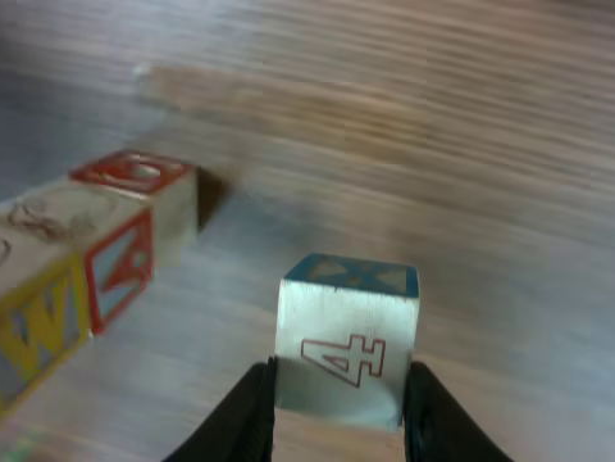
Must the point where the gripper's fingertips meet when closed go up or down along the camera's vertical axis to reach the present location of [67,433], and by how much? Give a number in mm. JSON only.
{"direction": "down", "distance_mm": 89}

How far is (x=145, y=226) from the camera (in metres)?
0.13

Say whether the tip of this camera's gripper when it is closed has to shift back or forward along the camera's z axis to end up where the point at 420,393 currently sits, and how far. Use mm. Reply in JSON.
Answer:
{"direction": "back", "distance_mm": 18}

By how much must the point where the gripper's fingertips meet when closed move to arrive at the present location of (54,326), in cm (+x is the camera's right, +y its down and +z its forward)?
(-6.5, -1.3, 0.5)

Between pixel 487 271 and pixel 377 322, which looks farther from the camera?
pixel 487 271

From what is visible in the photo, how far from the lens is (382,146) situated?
0.13m

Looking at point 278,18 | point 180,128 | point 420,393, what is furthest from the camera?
point 180,128

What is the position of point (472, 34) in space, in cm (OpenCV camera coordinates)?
(4.6, -5.5, 11.1)

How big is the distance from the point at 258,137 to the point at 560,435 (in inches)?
6.92

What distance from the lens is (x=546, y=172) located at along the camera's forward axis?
123 mm

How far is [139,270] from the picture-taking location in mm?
129

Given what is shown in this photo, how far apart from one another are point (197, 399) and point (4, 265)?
148mm

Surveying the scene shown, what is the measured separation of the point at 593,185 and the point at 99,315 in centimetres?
14.8

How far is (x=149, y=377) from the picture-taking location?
0.22m

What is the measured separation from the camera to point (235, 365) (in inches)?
7.82

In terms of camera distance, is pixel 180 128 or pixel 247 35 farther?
pixel 180 128

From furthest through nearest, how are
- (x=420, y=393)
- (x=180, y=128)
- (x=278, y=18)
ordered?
(x=180, y=128) → (x=278, y=18) → (x=420, y=393)

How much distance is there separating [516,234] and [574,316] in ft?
0.13

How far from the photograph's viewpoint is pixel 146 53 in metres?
0.14

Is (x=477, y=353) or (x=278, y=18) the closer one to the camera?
(x=278, y=18)

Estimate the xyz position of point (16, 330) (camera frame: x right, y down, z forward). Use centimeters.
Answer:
(-5.9, 2.0, 8.9)

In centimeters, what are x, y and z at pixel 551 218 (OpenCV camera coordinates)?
(8.0, -0.4, 12.9)

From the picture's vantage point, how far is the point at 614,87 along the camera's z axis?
10.8 cm

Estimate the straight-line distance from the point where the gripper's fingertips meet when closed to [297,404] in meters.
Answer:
0.01

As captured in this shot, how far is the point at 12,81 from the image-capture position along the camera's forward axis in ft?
0.52

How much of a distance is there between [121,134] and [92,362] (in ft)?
0.43

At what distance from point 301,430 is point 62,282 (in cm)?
15.1
